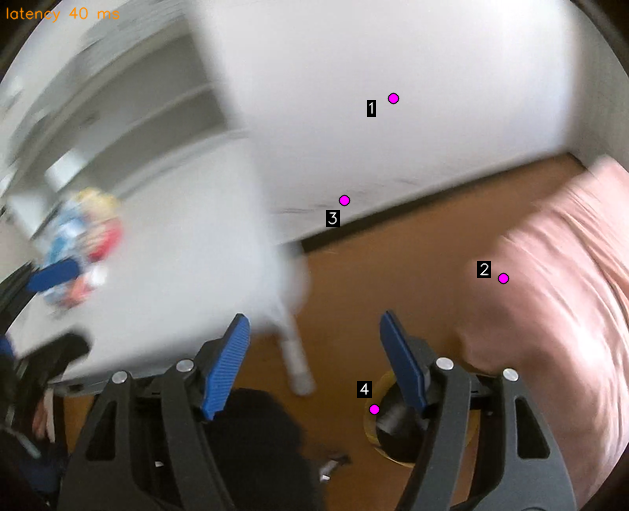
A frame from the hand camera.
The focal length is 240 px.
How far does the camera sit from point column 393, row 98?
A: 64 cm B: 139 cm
A
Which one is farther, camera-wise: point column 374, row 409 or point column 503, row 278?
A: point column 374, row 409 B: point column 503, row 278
A
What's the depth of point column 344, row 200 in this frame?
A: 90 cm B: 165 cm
A
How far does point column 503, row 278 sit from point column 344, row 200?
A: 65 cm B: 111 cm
A
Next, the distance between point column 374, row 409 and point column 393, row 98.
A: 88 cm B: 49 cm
A
